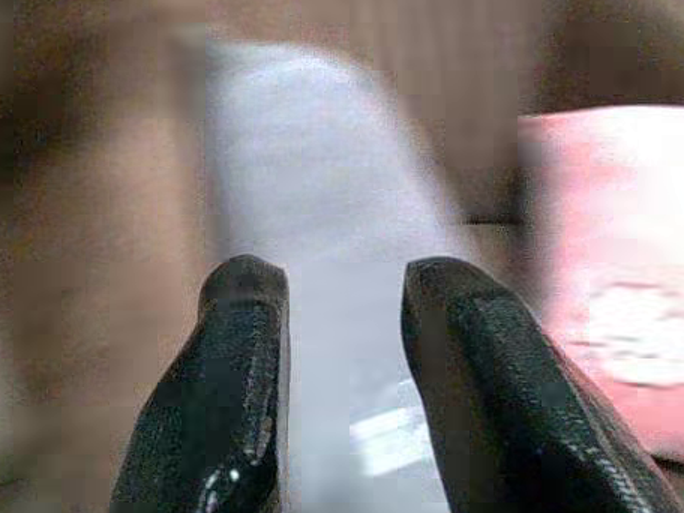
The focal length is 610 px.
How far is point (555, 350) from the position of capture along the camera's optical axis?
69 millimetres

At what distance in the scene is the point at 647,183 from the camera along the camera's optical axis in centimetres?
52.8

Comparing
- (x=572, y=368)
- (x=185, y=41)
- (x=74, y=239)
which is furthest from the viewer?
(x=185, y=41)

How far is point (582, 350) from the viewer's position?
45.4cm

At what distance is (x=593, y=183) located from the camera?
54.9cm

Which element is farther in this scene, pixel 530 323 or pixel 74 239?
pixel 74 239

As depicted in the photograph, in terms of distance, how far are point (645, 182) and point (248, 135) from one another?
0.336 meters

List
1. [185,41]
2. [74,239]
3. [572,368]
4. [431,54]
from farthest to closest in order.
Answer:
[431,54] > [185,41] > [74,239] > [572,368]

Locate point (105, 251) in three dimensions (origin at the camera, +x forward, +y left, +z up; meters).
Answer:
(0.343, 0.136, 0.003)

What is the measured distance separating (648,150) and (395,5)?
0.269 meters

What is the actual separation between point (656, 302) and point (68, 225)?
1.321ft

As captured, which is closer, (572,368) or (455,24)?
(572,368)

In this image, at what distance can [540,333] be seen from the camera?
7.2 centimetres

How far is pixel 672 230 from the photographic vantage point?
493 mm

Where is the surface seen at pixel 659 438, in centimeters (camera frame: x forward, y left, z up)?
(44.3, -21.8, -12.6)

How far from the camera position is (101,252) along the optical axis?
340mm

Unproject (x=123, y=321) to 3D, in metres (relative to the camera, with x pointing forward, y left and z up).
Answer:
(0.348, 0.127, -0.038)

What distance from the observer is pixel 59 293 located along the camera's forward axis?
32.6 centimetres

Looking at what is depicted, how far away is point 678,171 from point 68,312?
490 mm

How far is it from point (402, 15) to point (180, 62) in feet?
0.860

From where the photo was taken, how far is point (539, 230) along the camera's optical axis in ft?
1.835

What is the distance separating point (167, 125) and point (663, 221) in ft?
1.276

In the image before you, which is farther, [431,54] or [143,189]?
[431,54]
